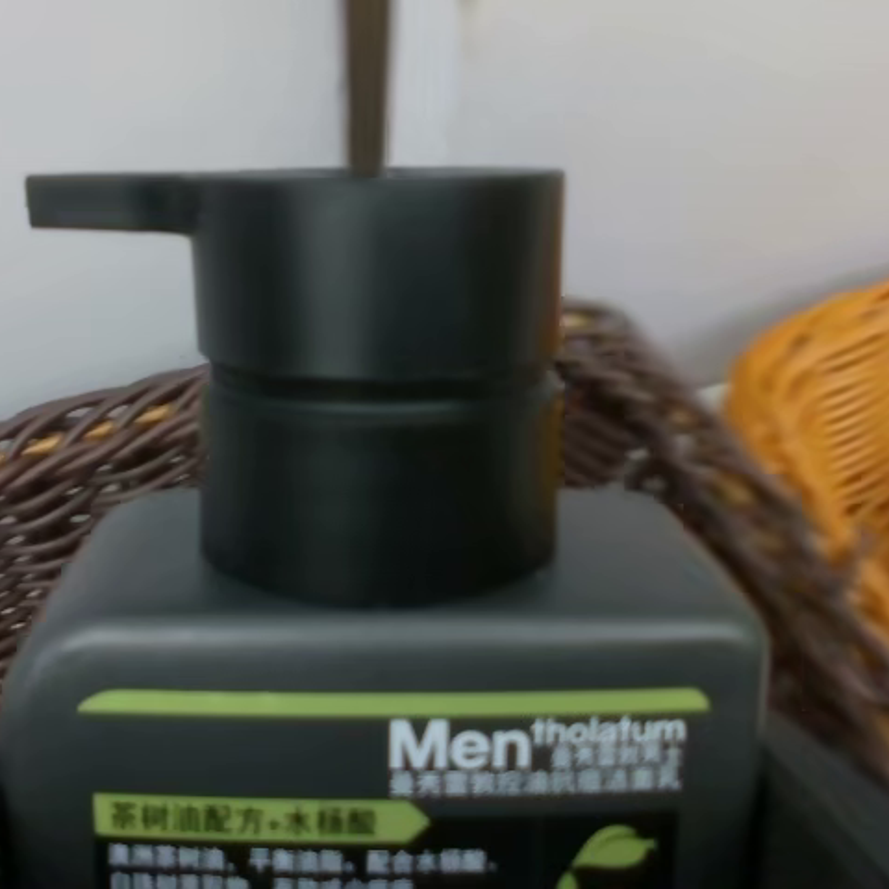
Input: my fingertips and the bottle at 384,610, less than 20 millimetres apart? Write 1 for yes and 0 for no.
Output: 0
